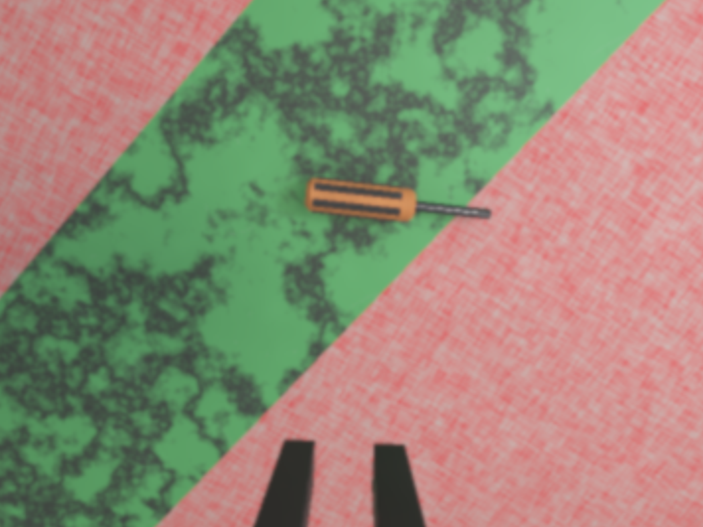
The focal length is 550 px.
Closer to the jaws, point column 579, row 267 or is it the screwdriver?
screwdriver

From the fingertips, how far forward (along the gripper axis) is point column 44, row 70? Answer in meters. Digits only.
0.289

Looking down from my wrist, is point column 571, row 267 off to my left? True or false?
false

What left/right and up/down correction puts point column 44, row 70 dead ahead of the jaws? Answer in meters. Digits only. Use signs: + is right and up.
-0.213, +0.118

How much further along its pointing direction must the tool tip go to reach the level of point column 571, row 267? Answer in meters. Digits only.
0.302

